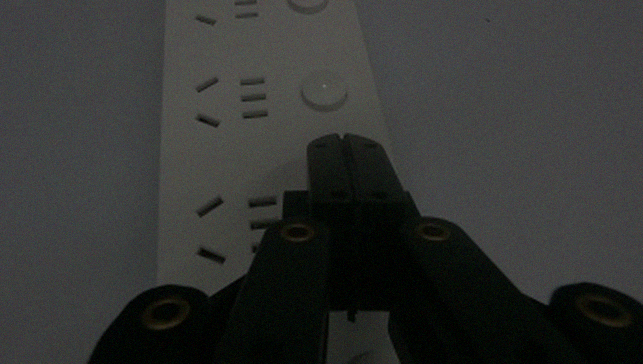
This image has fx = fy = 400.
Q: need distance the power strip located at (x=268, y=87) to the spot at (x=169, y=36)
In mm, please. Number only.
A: 44
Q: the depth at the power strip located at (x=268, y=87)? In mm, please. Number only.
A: 133
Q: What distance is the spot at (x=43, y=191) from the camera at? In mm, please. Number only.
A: 147
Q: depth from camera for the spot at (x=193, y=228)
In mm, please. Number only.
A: 110
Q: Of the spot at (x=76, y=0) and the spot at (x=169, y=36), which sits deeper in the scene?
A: spot at (x=76, y=0)
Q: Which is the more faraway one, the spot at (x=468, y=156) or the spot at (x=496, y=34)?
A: spot at (x=496, y=34)
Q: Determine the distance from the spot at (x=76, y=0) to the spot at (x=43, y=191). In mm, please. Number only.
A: 105
